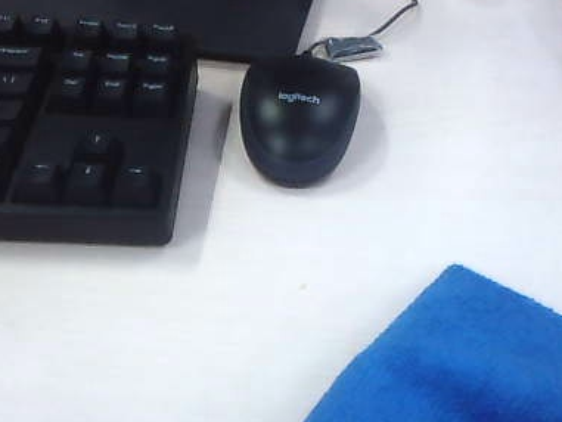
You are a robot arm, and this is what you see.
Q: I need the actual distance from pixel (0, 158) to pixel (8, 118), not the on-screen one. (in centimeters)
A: Close to 2.4 centimeters.
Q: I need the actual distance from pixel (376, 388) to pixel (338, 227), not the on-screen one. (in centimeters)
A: Close to 10.6 centimeters.
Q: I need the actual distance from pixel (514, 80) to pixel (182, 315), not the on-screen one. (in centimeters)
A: Close to 27.0 centimeters.
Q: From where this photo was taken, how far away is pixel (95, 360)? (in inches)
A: 9.6 inches.
